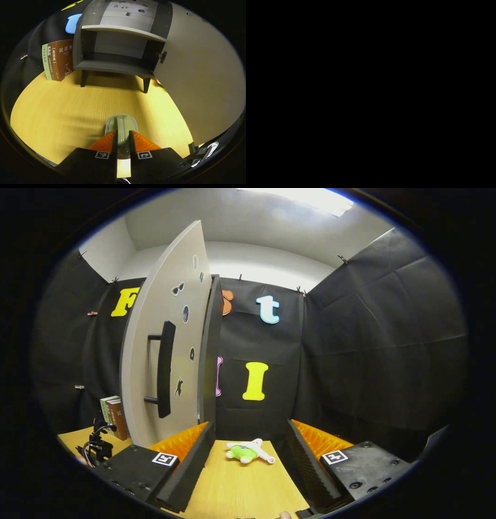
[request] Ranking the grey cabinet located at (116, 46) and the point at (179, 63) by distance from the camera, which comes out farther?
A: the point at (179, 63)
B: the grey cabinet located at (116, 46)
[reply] B: the grey cabinet located at (116, 46)
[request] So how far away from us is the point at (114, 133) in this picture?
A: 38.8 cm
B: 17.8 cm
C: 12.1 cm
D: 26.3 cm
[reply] C: 12.1 cm
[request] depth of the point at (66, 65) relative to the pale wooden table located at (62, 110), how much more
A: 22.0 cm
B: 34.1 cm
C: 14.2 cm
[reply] C: 14.2 cm
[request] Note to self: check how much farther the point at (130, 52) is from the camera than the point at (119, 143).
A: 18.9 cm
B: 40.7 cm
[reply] B: 40.7 cm
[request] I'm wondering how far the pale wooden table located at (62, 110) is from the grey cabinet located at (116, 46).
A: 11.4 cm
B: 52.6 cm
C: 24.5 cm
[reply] B: 52.6 cm
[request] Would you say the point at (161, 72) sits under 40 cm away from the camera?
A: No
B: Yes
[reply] B: Yes
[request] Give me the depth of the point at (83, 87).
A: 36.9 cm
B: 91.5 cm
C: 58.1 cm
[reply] A: 36.9 cm
